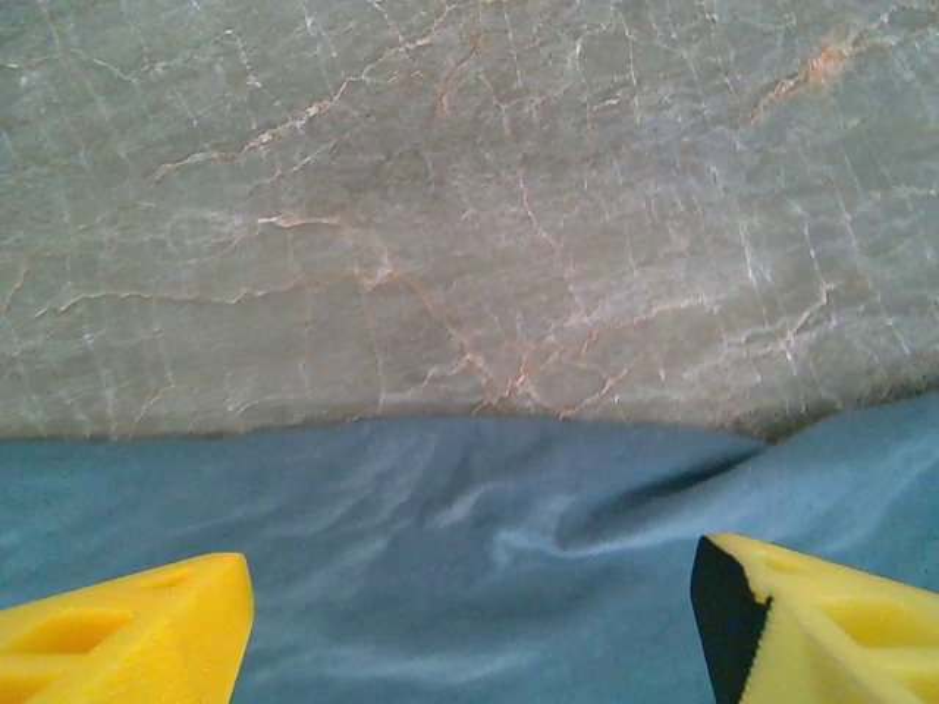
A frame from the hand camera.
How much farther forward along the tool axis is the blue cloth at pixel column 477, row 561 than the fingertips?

6.2cm

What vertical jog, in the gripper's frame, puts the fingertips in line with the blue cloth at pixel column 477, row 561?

6.2cm down

